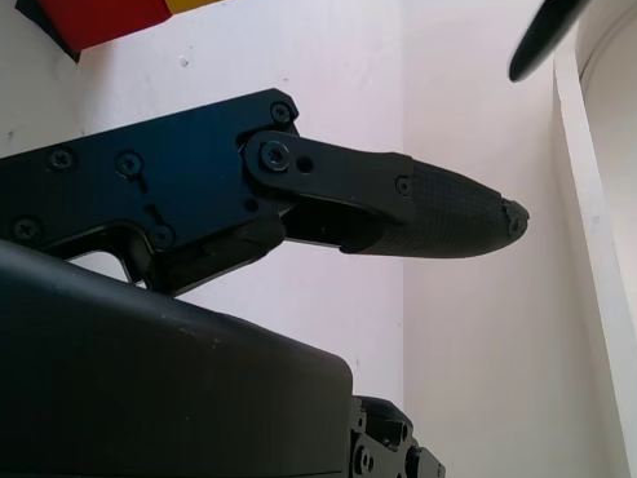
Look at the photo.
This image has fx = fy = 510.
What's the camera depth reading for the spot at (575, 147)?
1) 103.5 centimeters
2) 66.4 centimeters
2)

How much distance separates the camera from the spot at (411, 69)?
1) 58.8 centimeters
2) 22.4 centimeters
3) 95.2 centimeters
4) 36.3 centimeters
3)

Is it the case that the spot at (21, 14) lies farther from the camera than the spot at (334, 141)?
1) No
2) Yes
1)

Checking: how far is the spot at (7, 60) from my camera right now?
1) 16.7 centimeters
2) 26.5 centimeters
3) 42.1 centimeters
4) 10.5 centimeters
1)

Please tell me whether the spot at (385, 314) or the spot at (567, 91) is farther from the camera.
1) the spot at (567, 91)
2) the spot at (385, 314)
1)

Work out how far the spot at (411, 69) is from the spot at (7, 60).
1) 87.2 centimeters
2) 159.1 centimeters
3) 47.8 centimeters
1)

